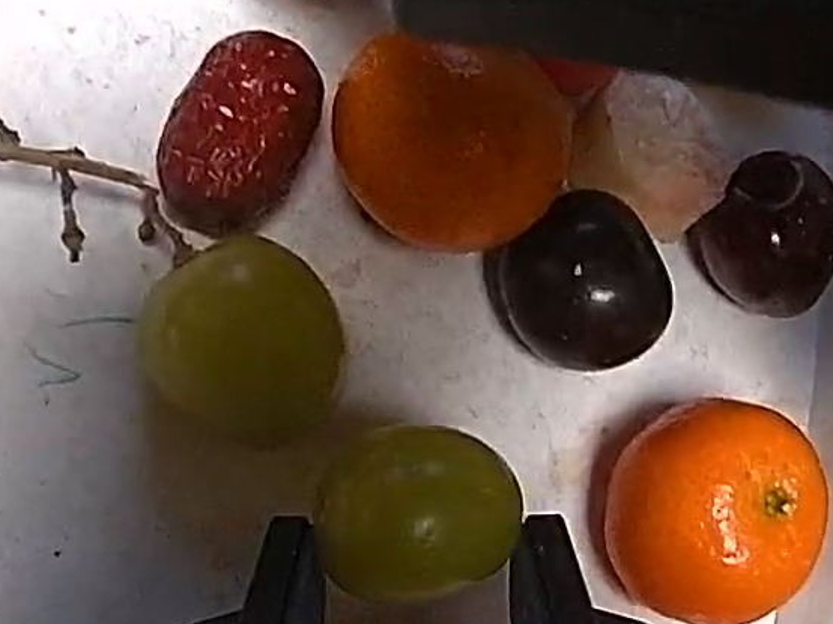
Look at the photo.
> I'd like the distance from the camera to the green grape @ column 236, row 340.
Approx. 111 millimetres.
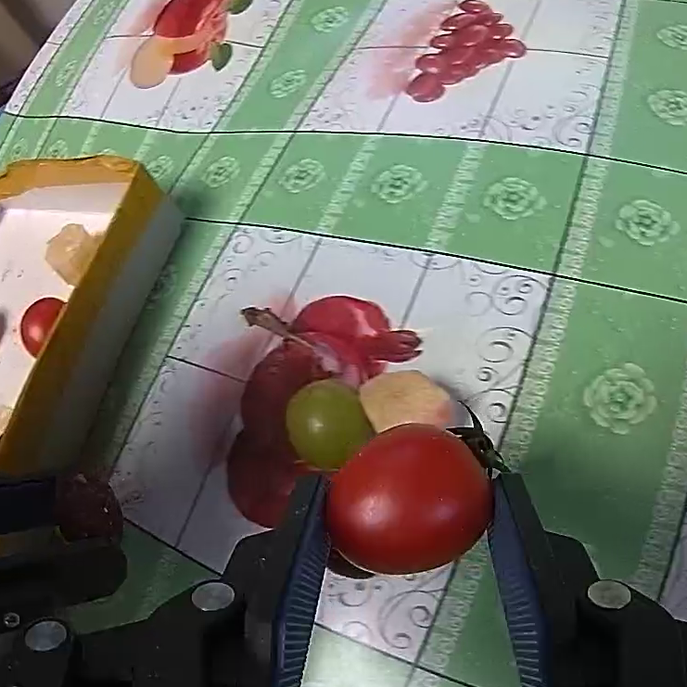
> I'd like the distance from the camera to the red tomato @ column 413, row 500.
Approx. 105 millimetres.
